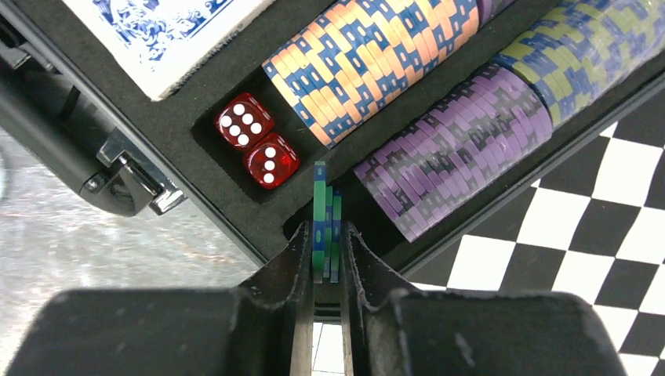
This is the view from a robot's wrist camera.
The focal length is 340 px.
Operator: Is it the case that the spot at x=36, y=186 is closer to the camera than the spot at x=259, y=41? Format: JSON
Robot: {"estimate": false}
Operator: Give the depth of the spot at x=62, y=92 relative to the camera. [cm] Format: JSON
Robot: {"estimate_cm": 14.9}
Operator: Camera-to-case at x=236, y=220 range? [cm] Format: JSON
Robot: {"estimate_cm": 13.5}
